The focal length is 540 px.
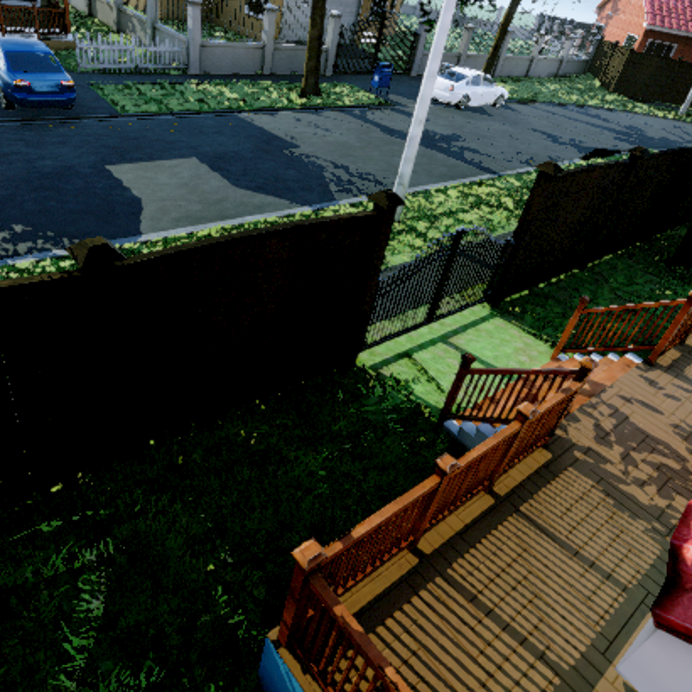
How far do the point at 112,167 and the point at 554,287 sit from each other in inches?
395

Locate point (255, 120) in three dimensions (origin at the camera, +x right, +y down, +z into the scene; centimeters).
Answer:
(-292, -724, 1697)

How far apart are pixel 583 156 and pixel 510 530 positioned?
19.7 metres

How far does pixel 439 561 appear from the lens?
4603 millimetres

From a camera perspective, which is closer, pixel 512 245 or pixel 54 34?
pixel 512 245

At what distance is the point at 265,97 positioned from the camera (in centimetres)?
1881

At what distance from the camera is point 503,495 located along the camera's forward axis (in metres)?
5.32

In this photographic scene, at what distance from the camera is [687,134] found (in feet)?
92.9

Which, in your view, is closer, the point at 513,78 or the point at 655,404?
the point at 655,404

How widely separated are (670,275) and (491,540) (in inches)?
402

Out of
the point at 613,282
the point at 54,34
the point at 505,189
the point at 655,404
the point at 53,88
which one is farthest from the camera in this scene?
the point at 54,34

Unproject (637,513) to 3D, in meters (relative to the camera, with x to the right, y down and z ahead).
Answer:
(2.82, 1.62, 5.48)

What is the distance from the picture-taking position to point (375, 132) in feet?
60.1

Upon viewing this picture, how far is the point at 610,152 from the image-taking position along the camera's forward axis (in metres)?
22.1

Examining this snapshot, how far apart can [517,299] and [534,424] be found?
568 centimetres

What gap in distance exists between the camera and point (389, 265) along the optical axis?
1055 centimetres

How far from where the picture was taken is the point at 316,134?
55.6 ft

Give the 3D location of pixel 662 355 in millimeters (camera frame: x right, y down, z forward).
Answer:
(4364, 113, 7757)

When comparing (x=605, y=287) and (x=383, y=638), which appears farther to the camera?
(x=605, y=287)

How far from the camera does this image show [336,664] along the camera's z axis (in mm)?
3342

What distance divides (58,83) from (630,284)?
14.6 metres

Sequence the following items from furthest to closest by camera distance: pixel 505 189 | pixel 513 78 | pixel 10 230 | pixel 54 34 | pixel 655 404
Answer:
pixel 513 78, pixel 54 34, pixel 505 189, pixel 10 230, pixel 655 404

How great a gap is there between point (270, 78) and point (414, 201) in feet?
38.0
